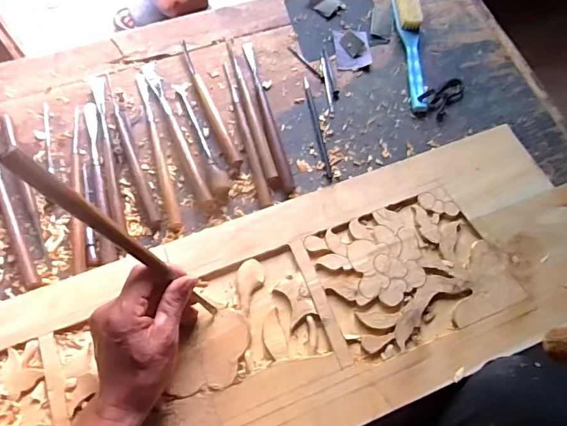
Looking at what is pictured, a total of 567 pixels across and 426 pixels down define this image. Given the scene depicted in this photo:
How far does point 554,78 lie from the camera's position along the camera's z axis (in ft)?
4.01

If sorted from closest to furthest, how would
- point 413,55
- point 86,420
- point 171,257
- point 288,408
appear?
point 86,420 < point 288,408 < point 171,257 < point 413,55

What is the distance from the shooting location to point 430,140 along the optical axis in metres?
0.66

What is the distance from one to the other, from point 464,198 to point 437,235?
6.4 centimetres

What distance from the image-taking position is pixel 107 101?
2.113ft

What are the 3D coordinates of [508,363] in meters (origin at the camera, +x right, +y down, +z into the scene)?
(0.234, 0.156, 0.469)

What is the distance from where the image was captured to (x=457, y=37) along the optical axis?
2.331 feet

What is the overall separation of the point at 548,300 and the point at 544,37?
1.09 m

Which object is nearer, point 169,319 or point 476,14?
point 169,319

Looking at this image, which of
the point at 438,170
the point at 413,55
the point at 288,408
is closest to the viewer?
the point at 288,408

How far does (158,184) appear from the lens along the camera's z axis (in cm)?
61.0

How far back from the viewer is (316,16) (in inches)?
28.14

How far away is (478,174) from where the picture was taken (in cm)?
57.2

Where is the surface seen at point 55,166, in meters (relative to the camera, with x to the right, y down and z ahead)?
(-0.310, -0.063, 0.612)

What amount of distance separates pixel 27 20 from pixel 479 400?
4.965 feet

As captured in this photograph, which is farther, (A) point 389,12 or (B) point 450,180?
(A) point 389,12

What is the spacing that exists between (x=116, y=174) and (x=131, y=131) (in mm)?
70

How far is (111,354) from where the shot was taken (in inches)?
15.90

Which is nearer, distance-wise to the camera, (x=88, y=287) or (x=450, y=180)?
(x=88, y=287)

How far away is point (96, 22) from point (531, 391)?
1.44 m

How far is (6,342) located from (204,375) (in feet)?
0.70

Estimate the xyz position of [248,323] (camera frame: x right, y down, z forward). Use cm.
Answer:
(-3.8, 12.0, 49.6)

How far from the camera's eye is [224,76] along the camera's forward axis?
2.207ft
